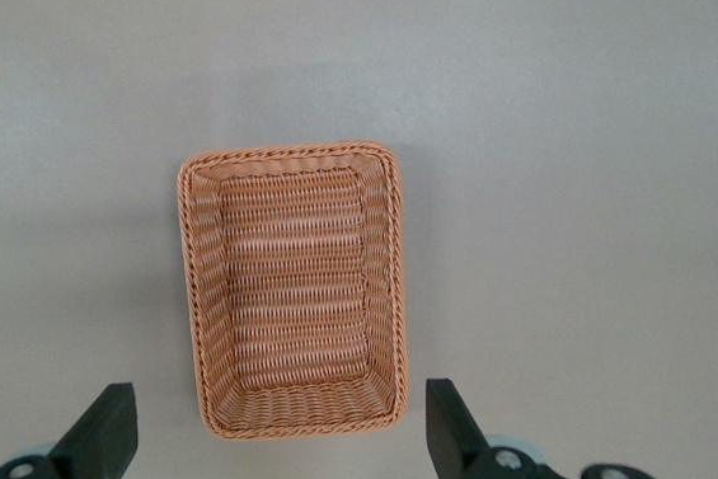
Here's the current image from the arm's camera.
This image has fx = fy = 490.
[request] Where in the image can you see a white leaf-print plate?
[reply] Not found
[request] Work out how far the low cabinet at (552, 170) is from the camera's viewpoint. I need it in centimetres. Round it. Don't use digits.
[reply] Not in frame
